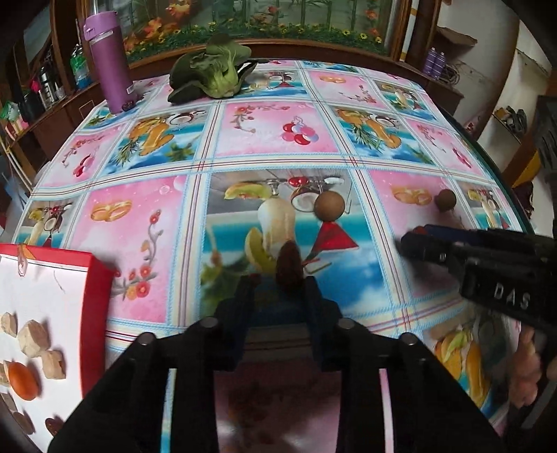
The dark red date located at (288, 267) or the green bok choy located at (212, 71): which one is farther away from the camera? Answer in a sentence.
Measured from the camera, the farther of the dark red date located at (288, 267) and the green bok choy located at (212, 71) is the green bok choy.

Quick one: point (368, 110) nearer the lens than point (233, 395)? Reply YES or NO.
NO

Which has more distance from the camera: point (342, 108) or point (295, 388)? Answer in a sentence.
Between point (295, 388) and point (342, 108), the one lying at greater depth is point (342, 108).

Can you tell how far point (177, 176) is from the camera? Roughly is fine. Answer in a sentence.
The depth of point (177, 176) is 17 cm.

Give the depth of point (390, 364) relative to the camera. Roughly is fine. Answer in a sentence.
In this image, the depth of point (390, 364) is roughly 6 cm.

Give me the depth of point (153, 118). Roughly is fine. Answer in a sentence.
In camera coordinates, point (153, 118) has a depth of 23 cm.

